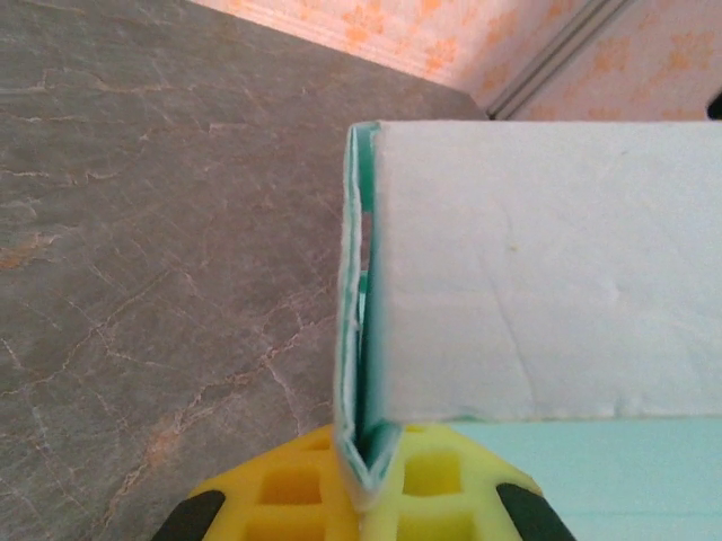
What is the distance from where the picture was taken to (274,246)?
10.66 inches

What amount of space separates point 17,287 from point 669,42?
74.5 centimetres

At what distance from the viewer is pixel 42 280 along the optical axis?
7.27 inches

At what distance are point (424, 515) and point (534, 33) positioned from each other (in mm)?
721

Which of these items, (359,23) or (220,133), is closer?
(220,133)

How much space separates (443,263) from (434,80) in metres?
0.633

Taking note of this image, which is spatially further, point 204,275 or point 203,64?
point 203,64

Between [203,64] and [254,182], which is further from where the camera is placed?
[203,64]

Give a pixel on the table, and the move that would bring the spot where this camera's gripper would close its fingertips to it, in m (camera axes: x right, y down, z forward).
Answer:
(148, 225), offset (-0.108, -0.058, 0.135)

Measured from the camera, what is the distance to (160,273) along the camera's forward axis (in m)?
0.217

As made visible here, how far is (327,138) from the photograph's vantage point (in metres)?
0.374

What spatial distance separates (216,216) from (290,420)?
0.123m

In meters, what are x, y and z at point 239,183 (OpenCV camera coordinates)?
(-0.074, -0.057, 0.285)

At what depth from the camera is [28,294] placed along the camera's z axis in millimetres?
179

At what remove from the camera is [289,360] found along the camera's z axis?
0.231 meters

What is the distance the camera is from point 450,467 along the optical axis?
70 millimetres

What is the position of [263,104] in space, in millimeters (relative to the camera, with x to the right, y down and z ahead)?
(-73, -132, 348)

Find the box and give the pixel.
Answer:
[542, 272]

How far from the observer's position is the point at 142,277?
0.211 m
